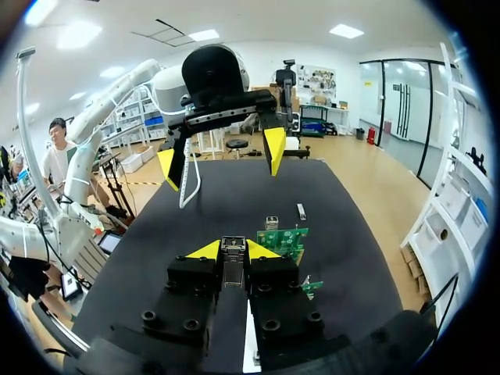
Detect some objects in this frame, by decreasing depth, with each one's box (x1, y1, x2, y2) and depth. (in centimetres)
- black trash can: [356, 128, 365, 141]; 326.1 cm
- red fire extinguisher: [367, 127, 376, 145]; 299.3 cm
- white storage bin: [141, 146, 155, 163]; 284.3 cm
- white storage bin: [121, 154, 143, 173]; 249.8 cm
- black stool: [226, 139, 248, 159]; 200.3 cm
- green circuit board: [257, 228, 309, 264]; 20.0 cm
- green circuit board: [302, 281, 323, 299]; 12.8 cm

